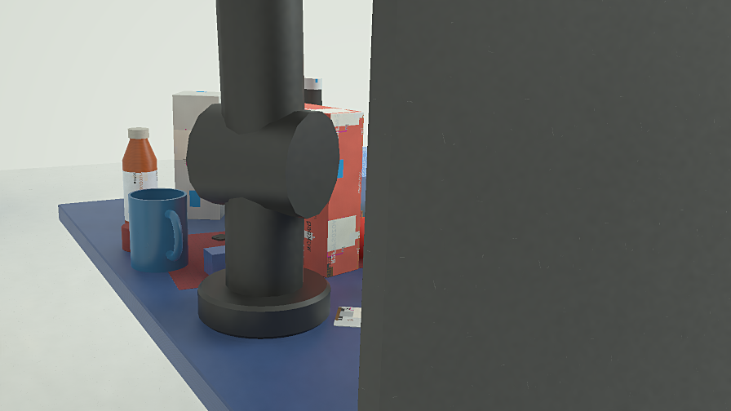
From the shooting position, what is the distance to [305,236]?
2.982 ft

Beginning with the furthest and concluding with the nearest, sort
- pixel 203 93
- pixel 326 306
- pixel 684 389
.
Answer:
pixel 203 93 → pixel 326 306 → pixel 684 389

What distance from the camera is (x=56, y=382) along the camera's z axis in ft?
6.677

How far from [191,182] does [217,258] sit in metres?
0.179

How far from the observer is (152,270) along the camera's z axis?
2.907ft

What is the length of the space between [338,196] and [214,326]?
0.240m

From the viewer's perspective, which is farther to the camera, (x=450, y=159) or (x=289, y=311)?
(x=289, y=311)

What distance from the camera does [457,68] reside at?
337 mm

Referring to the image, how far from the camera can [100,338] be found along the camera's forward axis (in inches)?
91.56

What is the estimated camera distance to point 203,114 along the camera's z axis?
71.9 centimetres

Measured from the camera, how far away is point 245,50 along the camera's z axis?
2.171 feet

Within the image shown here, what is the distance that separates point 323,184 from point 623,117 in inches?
14.80

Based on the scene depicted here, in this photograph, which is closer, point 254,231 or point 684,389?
point 684,389

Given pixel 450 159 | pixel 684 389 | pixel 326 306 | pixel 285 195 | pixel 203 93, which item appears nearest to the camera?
pixel 450 159

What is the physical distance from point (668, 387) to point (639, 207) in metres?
0.152

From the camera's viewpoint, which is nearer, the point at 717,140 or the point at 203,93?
the point at 717,140

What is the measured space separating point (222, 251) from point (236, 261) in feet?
0.538

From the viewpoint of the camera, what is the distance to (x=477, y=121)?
351mm

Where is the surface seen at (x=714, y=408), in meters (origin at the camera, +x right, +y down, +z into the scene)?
(0.270, 0.158, 0.546)

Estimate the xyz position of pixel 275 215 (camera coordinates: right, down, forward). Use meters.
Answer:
(-0.091, 0.010, 0.708)

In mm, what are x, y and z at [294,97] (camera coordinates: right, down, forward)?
(-69, -106, 692)

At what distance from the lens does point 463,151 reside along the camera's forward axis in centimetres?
35.1

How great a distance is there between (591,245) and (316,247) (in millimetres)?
516
